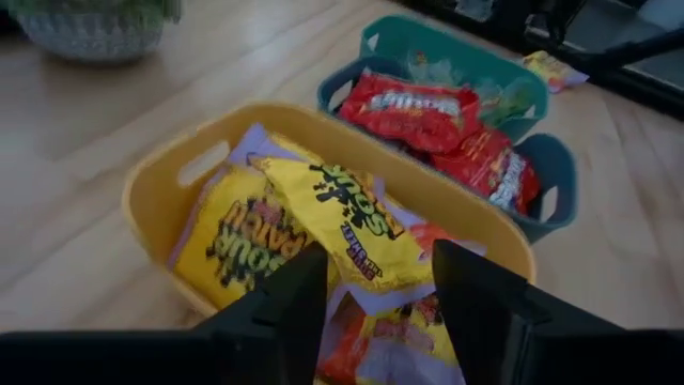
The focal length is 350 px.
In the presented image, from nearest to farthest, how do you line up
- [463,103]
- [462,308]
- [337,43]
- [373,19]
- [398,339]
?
[462,308] < [398,339] < [463,103] < [337,43] < [373,19]

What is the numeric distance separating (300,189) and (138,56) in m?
0.226

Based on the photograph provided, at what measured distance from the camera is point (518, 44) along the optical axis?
0.518 metres

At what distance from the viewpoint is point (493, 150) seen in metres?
0.205

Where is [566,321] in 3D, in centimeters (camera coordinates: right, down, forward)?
(3.8, 2.1, 5.8)

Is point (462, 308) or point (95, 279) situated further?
point (95, 279)

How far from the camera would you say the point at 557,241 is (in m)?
0.252

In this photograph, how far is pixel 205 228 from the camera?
0.466 feet

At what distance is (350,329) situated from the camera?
0.124m

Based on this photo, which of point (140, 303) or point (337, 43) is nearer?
point (140, 303)

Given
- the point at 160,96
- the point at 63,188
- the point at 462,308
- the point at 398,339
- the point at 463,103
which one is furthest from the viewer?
the point at 160,96

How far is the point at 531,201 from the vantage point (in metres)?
0.214

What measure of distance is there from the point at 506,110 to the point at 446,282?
238 mm

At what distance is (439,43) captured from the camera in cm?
32.1

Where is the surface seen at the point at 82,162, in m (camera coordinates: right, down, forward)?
(-0.150, -0.019, 0.196)

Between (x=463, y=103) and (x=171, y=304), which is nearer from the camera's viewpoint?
(x=171, y=304)

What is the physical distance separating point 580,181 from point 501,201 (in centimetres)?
18.8

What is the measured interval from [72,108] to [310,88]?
0.576ft

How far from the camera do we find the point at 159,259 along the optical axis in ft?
0.422

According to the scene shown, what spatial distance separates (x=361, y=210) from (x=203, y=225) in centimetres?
6.7

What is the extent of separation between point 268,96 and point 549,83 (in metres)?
0.378

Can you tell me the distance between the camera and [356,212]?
12.5 centimetres

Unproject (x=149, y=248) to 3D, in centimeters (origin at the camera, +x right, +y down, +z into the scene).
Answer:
(-6.9, 1.9, 12.1)
